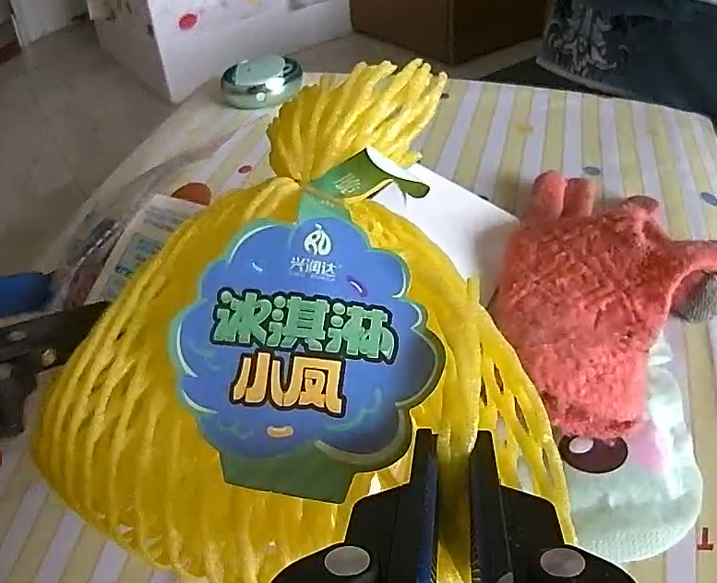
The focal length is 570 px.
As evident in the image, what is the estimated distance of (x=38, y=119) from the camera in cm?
163.2

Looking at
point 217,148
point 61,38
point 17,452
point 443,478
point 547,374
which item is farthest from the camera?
point 61,38

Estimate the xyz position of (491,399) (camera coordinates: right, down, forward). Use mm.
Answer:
(29, 24, 121)

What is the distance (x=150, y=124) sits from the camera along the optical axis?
56.20 inches

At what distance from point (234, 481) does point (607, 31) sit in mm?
592

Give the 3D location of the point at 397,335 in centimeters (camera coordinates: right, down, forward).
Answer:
(0.9, 1.0, 12.5)

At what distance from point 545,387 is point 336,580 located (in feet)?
0.446

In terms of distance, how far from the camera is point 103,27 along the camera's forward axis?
1.742m

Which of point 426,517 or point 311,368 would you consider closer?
point 426,517

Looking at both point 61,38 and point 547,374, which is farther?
point 61,38

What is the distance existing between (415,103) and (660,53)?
470 mm

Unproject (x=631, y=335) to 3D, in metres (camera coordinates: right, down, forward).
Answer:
(0.116, 0.019, 0.224)

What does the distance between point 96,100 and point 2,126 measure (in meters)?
0.427

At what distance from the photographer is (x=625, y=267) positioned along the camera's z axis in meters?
0.234

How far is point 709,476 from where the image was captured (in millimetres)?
191

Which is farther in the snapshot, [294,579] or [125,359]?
[125,359]

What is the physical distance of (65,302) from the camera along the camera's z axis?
0.267 meters

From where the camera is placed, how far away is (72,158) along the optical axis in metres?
1.379

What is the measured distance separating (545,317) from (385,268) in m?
0.122

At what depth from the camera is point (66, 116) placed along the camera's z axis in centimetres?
159.0

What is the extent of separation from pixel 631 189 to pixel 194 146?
31.6 centimetres

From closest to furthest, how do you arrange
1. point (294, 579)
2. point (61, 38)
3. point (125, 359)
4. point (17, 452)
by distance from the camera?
1. point (294, 579)
2. point (125, 359)
3. point (17, 452)
4. point (61, 38)

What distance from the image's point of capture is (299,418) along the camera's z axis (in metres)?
0.122
